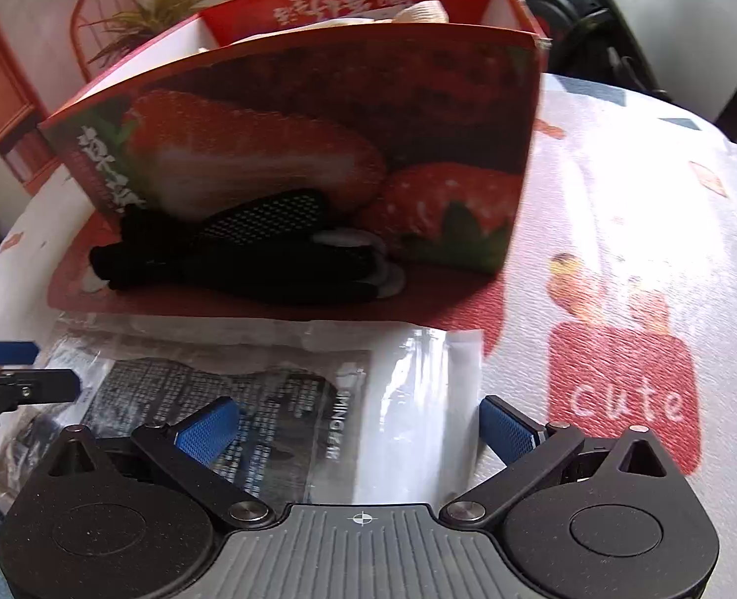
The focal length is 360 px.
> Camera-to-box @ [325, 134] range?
approximately 14.4cm
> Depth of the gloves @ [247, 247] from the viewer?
approximately 18.0cm
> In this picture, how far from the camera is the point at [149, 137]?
approximately 16.2cm
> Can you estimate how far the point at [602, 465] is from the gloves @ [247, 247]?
approximately 17.4cm
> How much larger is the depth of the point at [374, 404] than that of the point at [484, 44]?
approximately 6.2cm
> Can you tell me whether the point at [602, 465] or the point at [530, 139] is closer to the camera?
the point at [602, 465]
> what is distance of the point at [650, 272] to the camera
approximately 18.1cm
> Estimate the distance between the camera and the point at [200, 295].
approximately 21.2cm
